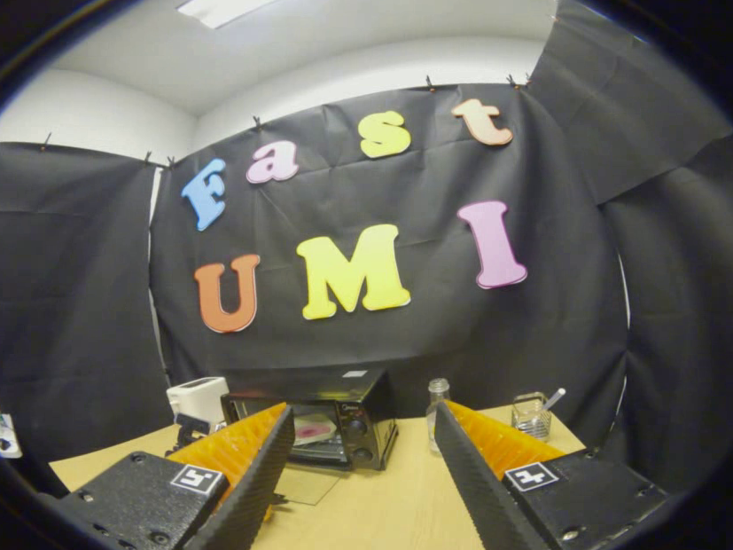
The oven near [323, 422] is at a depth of 63.4 cm.
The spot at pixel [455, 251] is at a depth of 84.4 cm.
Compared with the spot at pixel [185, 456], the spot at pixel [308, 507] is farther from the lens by 26.0 cm.
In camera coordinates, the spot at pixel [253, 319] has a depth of 97.3 cm.
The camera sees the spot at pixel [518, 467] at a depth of 6.6 cm.
